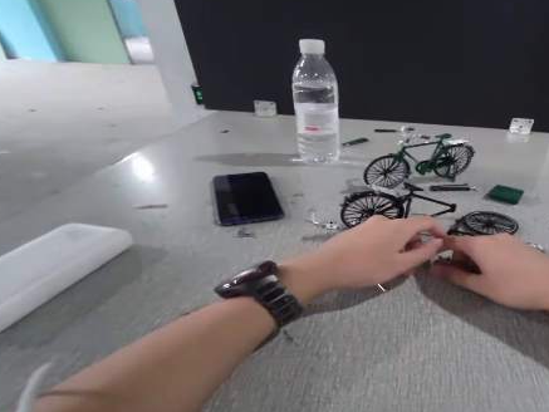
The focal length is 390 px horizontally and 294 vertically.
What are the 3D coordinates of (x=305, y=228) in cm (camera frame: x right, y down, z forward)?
(3.6, 3.5, 46.3)

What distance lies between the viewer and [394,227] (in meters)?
0.33

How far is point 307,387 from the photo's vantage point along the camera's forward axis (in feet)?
0.86

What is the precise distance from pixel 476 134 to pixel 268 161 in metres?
0.46

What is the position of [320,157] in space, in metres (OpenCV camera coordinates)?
(0.076, -0.104, 0.640)

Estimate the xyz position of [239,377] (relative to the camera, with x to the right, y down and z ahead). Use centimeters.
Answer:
(-2.3, 15.9, 28.3)

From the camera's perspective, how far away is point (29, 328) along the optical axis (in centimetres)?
36.7

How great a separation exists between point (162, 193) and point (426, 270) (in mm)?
389

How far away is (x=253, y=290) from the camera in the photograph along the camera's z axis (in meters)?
0.29

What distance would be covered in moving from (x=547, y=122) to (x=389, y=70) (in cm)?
37.1

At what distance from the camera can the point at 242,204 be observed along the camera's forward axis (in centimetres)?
53.0

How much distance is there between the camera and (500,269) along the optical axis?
27.7 cm

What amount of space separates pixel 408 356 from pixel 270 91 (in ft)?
2.73

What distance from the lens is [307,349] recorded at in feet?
0.96

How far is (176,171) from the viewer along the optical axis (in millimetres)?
663

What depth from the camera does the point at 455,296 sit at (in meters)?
0.32
